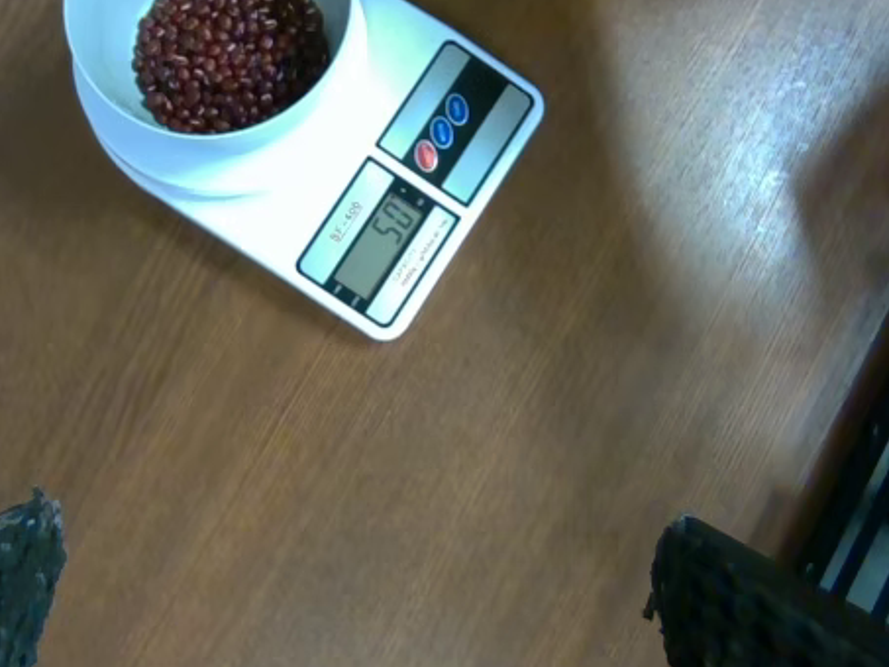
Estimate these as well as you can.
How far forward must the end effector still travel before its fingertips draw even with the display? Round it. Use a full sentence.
The forward distance from the fingertips along the tool axis to the display is 23 cm.
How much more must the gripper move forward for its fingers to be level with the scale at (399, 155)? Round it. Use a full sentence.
The approach-axis offset between the TCP and the scale is 25 cm.
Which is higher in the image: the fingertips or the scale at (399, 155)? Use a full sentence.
The scale at (399, 155) is higher in the image.
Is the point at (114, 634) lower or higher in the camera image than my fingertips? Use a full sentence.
The point at (114, 634) is lower in the camera image.
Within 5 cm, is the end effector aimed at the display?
yep
